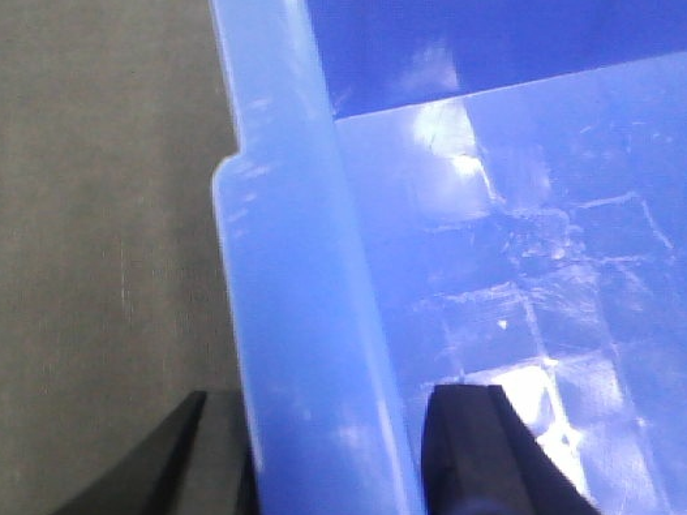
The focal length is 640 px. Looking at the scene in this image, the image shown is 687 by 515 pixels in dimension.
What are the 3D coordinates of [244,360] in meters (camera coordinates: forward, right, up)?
(0.089, -0.014, -0.014)

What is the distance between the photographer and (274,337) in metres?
0.090

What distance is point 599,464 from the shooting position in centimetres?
25.7

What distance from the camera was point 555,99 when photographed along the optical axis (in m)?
0.302

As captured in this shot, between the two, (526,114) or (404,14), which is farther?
(526,114)

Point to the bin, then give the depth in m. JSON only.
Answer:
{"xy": [305, 284], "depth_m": 0.094}

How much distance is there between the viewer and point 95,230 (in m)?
0.481

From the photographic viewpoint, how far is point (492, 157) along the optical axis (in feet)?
0.958

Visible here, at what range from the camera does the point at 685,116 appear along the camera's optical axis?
0.973 feet

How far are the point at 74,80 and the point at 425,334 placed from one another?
42.9 centimetres

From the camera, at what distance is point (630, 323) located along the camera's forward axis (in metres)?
0.249

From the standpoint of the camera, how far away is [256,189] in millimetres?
102

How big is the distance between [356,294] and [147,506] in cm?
3.9

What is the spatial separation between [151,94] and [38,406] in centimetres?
26.0

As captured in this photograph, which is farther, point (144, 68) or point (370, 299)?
point (144, 68)

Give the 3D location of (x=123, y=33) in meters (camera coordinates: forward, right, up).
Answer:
(0.565, -0.195, 0.198)

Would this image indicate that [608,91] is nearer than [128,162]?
Yes
